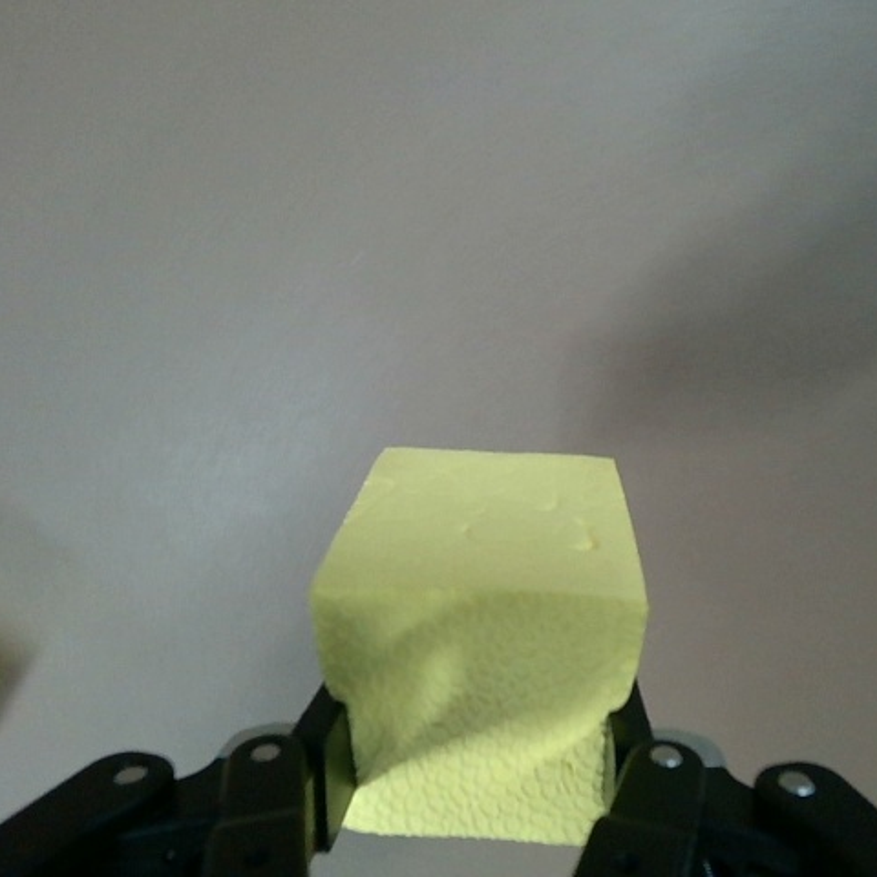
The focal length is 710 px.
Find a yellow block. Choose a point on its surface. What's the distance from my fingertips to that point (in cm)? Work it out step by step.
Where the fingertips would meet: at (483, 714), depth ~ 16.4 cm
Yellow block: at (479, 611), depth ~ 12.6 cm
Forward = object depth - fingertip depth = 12.6 - 16.4 = -3.8 cm
Right of the fingertips ~ 0.2 cm
Down from the fingertips ~ -3.3 cm
Total distance = sqrt(forward**2 + right**2 + down**2) = sqrt((-3.8)**2 + 0.2**2 + (-3.3)**2) = 5.0 cm
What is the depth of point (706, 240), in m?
0.286
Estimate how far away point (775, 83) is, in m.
0.269
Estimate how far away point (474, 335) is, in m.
0.301
